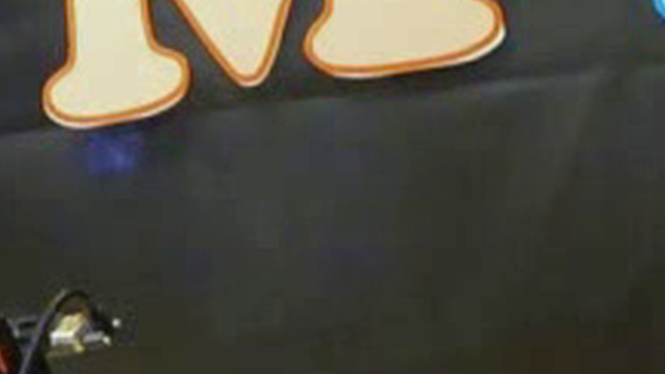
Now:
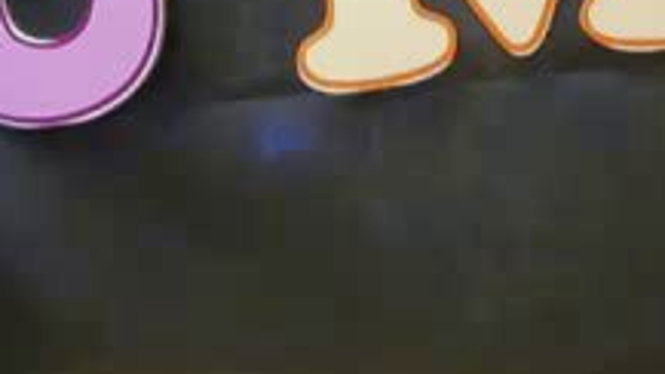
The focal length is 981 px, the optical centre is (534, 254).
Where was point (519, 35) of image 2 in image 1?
[247, 66]
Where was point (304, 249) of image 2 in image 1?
[61, 277]
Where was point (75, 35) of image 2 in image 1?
out of view
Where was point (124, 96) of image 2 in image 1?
out of view
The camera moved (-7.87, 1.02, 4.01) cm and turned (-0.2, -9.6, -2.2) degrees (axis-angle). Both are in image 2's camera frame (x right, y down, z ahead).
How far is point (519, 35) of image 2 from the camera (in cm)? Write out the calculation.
Match in image 1: (247, 66)
Lens distortion: too large to triangulate
Depth ~ 68.9 cm
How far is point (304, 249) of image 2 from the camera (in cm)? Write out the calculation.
Match in image 1: (61, 277)
Lens distortion: too large to triangulate
Depth ~ 74.0 cm
